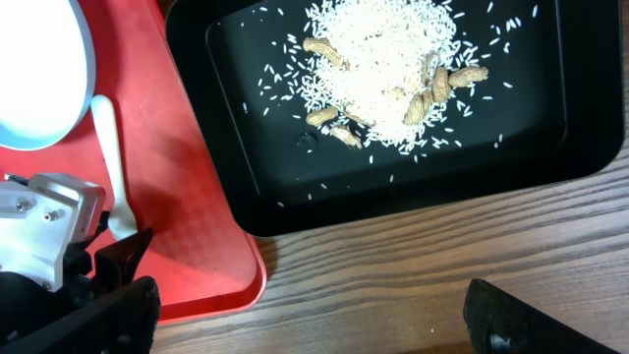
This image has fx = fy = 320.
**Question:** Forward gap along the gripper's pointing direction between gripper tips and the white plastic utensil at <123, 225>? (Unit: centimetres) Roughly is fine.
**Answer:** Roughly 20cm ahead of the tips.

**Question:** tool tip to the black tray at <555, 116>, in tool frame
(Unit: centimetres) Roughly is fine.
**Answer:** 18cm to the right, 2cm up and 16cm forward to get there.

**Question:** Is the red tray at <201, 261> still farther away than 41cm along the line the tool tip is pointing?
**Answer:** no

